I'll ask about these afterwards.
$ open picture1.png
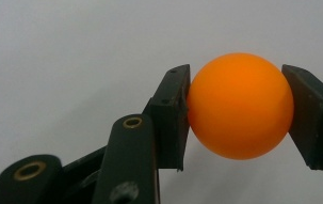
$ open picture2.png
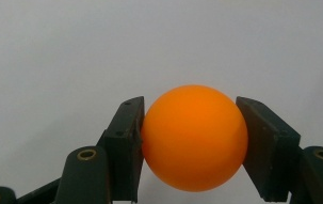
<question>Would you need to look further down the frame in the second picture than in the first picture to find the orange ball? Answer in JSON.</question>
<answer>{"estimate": "yes"}</answer>
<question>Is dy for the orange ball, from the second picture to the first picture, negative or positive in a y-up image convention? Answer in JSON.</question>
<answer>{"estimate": "positive"}</answer>
